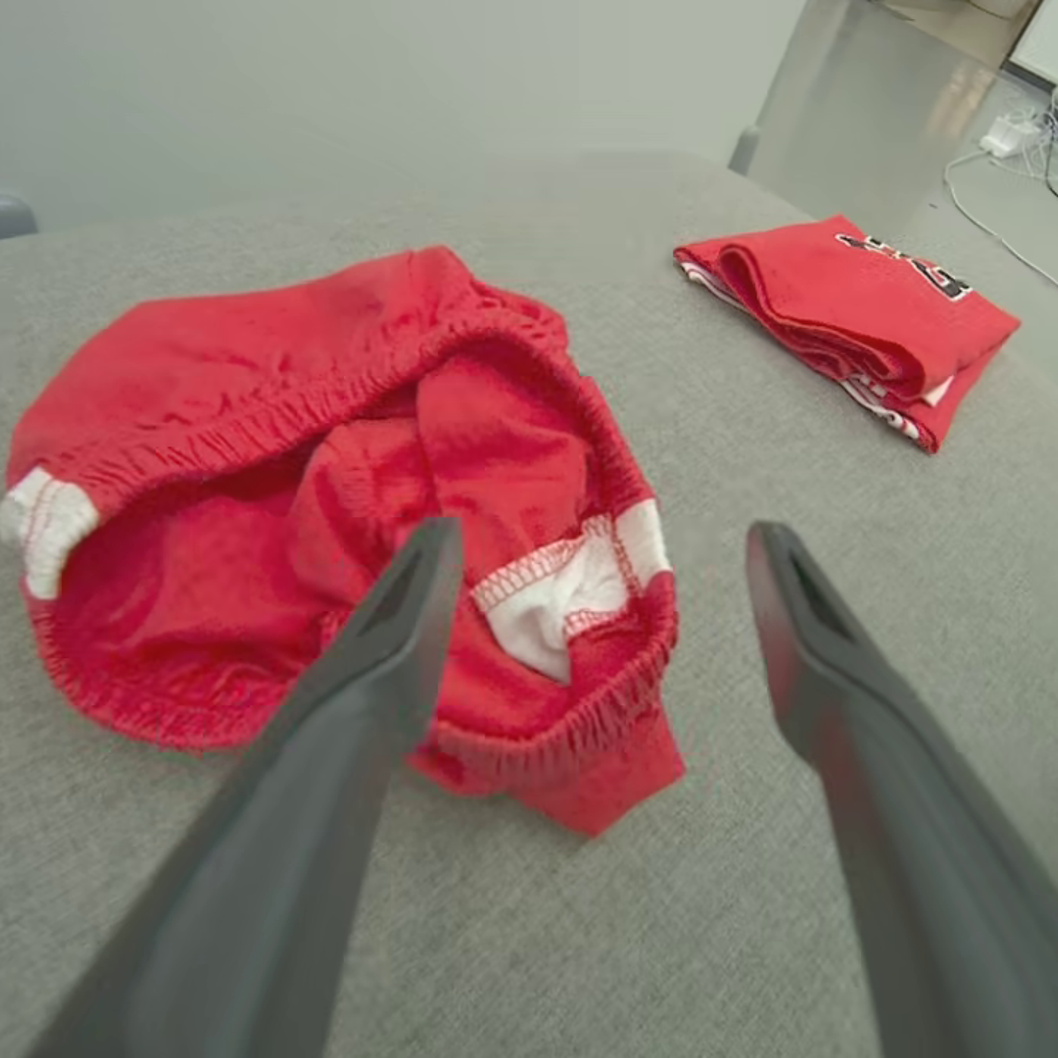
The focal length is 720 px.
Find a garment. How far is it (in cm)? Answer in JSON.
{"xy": [281, 420], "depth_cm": 18.9}
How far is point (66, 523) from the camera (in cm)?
15.2
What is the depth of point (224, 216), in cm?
35.3
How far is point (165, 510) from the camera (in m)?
0.176
